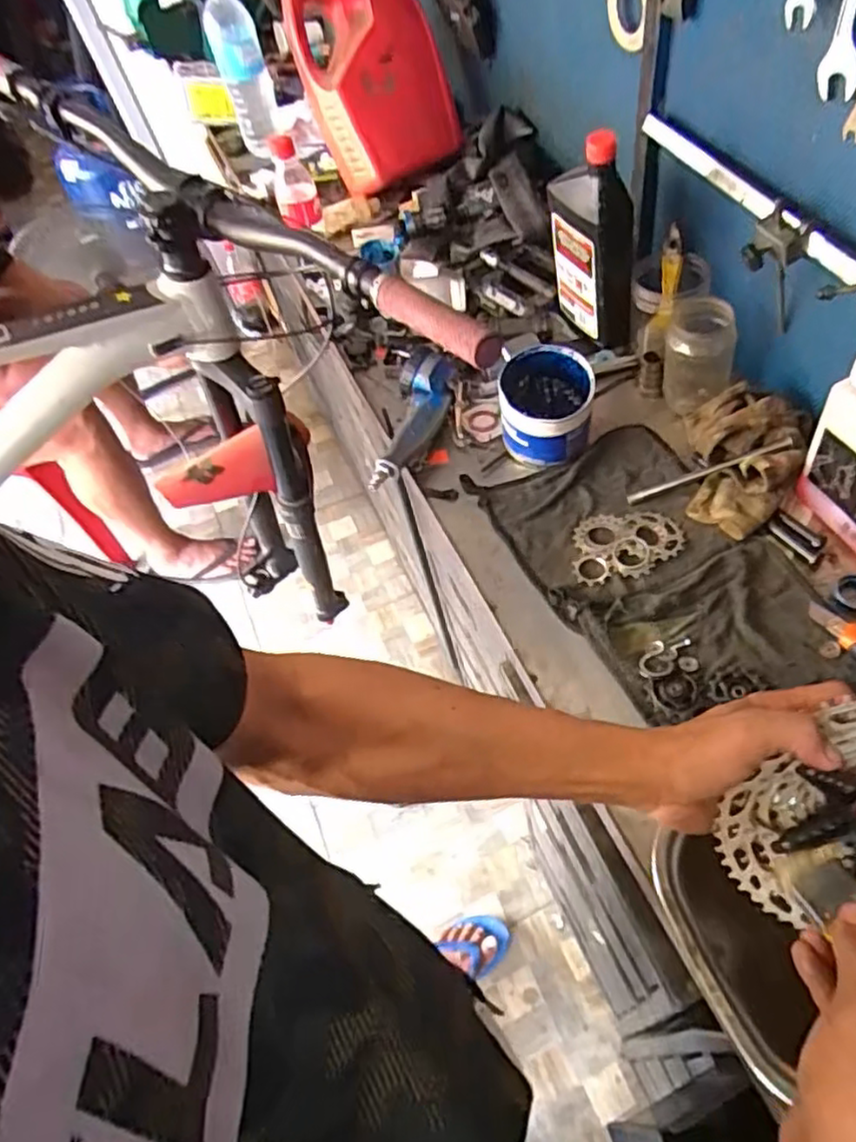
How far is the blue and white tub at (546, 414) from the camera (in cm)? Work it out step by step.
Edges: (546, 344), (546, 468)
Real size ≈ 13.6 cm
Size in the image = 468 - 344 = 124 px
Focal length ≈ 690 px
Depth = focal length * real size / size in the image = 690 * 13.6 / 124 = 75.7 cm
